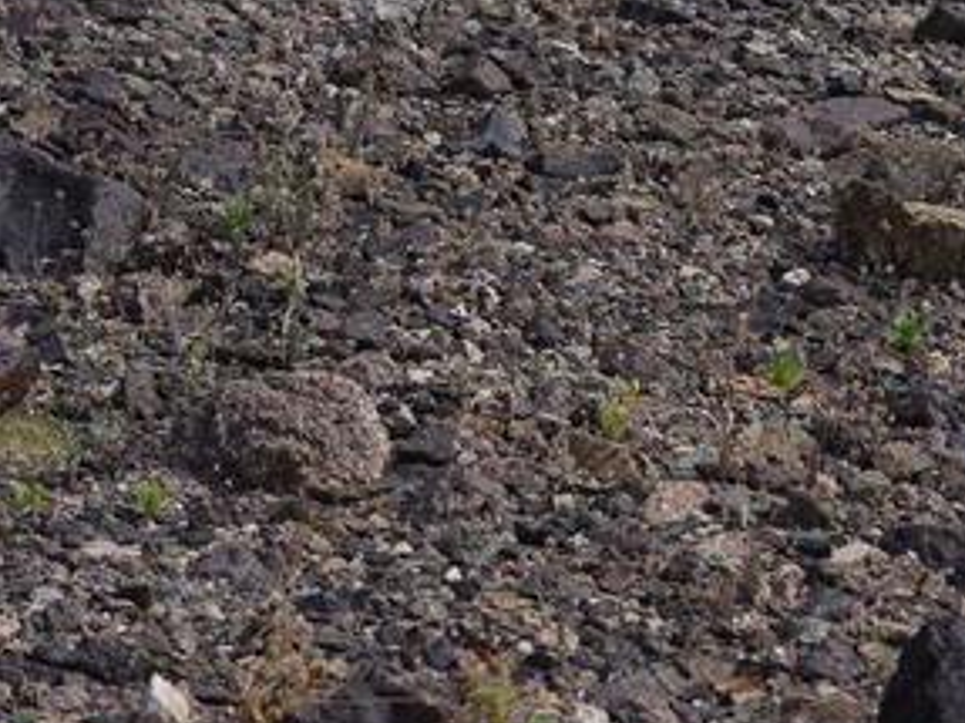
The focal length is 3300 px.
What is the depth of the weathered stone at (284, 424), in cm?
558.2
